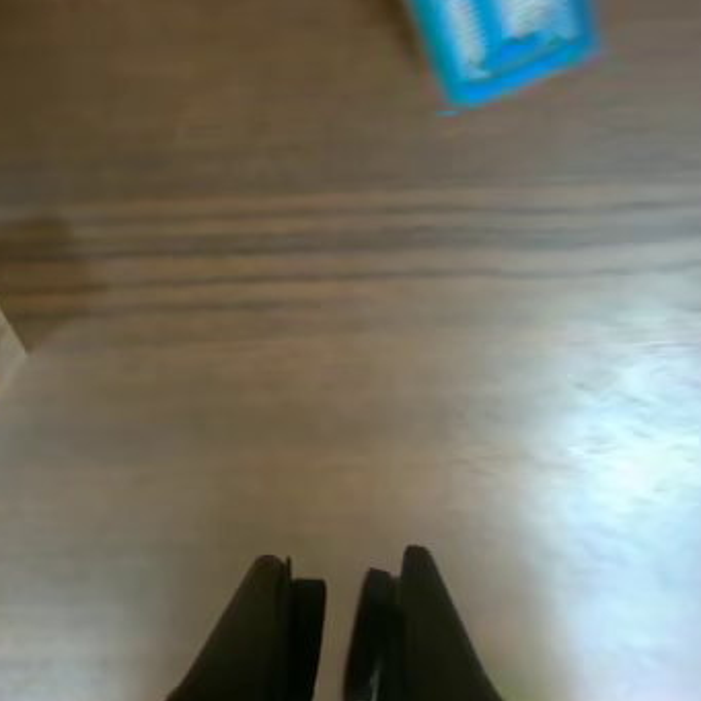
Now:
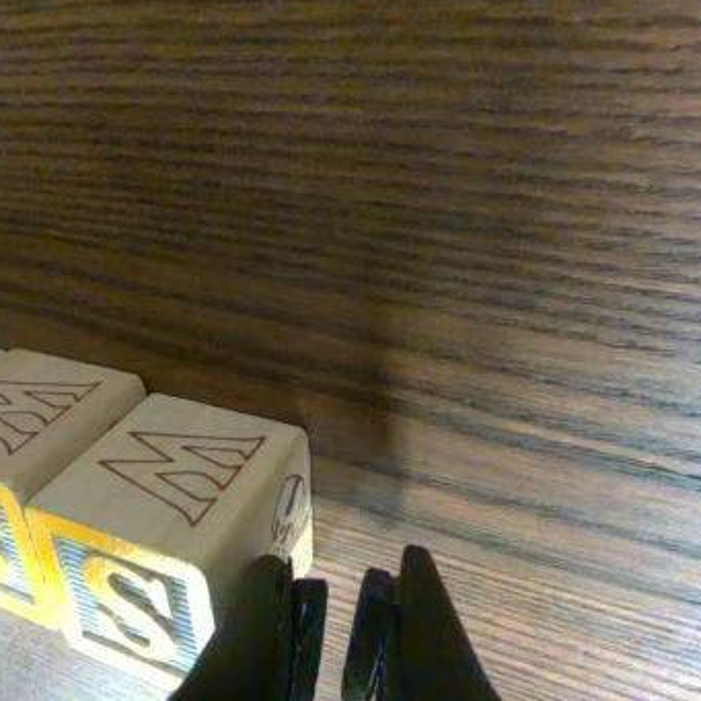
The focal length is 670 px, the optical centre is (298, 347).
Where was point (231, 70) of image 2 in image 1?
out of view
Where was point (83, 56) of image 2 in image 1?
out of view
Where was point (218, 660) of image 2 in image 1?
on the gripper
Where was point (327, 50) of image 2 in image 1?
out of view
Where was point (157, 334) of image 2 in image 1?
out of view
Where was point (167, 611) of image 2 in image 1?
out of view
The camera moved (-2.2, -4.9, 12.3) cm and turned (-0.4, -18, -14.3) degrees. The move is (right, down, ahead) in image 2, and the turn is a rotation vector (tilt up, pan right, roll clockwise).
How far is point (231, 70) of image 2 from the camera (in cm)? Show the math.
In image 1: out of view, so can't triangulate
Depth by eye ≈ 8.2 cm
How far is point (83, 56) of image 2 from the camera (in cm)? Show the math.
In image 1: out of view, so can't triangulate
Depth by eye ≈ 9.0 cm
